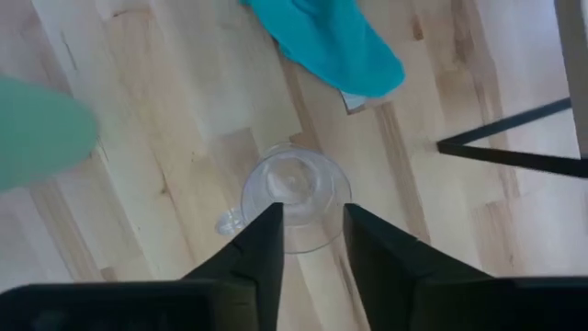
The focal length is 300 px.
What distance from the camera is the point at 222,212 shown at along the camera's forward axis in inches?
10.88

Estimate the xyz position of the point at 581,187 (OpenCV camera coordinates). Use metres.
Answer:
(0.293, 0.024, 0.301)

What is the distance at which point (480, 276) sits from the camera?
0.060 m

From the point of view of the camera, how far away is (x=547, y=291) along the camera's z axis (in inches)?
1.40

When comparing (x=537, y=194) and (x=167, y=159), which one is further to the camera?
(x=537, y=194)

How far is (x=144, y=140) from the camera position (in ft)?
0.863

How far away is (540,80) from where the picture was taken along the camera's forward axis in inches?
11.09

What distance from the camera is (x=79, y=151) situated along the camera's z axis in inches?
10.22

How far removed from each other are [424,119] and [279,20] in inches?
6.27

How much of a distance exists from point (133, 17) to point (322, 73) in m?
0.165

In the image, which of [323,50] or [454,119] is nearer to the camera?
[323,50]

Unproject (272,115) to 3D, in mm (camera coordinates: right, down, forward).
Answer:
(-18, -43, 268)

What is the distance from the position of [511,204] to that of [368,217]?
28.6 centimetres

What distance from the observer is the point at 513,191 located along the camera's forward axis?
0.296 meters

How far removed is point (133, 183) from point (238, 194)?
9.4 centimetres

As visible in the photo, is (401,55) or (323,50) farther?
(401,55)

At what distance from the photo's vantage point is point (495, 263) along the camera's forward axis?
12.03 inches

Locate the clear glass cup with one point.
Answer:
(294, 197)
